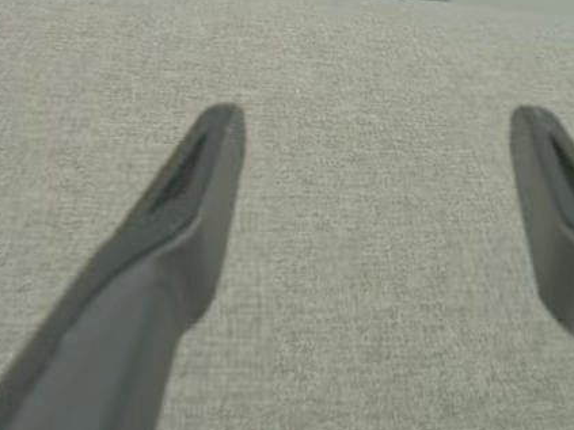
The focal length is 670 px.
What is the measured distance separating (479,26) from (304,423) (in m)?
0.255

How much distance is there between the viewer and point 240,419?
0.181 metres

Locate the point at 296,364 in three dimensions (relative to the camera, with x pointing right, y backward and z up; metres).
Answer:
(0.003, -0.193, -0.040)

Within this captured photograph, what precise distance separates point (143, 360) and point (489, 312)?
0.155m

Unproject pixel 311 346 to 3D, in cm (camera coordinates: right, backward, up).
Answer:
(0.8, -19.6, -3.6)

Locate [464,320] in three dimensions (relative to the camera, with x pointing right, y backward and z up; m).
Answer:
(0.055, -0.206, -0.032)

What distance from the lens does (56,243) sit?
212mm

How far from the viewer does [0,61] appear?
272mm

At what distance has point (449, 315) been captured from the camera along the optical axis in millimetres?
207

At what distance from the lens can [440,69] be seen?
30.7 centimetres

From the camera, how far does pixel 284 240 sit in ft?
0.724

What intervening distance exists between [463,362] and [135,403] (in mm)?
141

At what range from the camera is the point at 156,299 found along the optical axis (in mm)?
79

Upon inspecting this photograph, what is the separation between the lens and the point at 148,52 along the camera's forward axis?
28.8 cm

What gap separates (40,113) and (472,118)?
0.174m

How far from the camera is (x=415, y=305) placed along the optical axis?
209 mm
